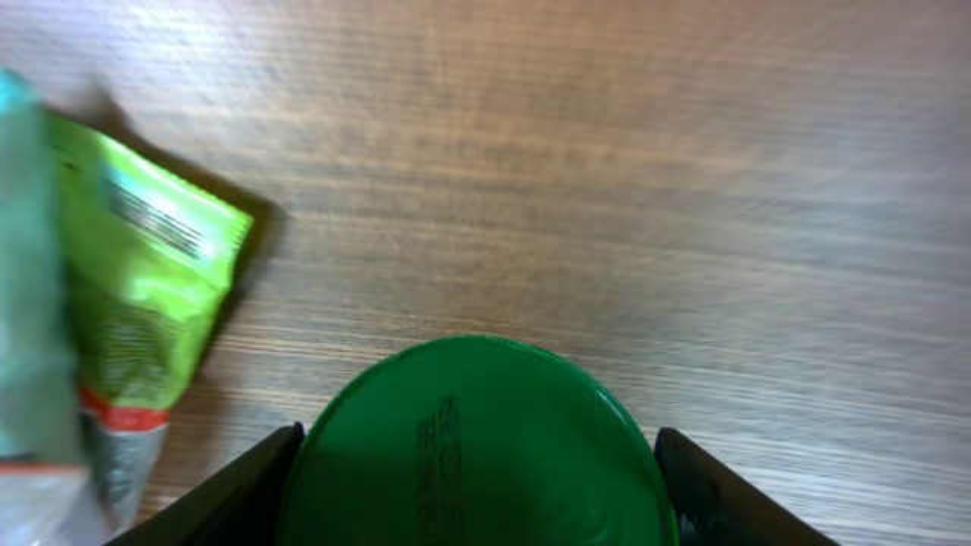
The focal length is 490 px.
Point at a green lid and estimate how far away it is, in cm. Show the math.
Pixel: (474, 448)
Edges: (305, 441), (645, 441)
Size in the image = 645 − 305 = 340 px
Physical size ≈ 5.3 cm
Distance = focal length × physical size ÷ size in the image = 490 × 5.3 ÷ 340 = 7.6 cm
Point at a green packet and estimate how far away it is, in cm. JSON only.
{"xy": [153, 235], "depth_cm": 14.3}
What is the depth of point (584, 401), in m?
0.079
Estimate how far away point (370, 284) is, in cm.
15.7
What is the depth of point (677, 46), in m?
0.132
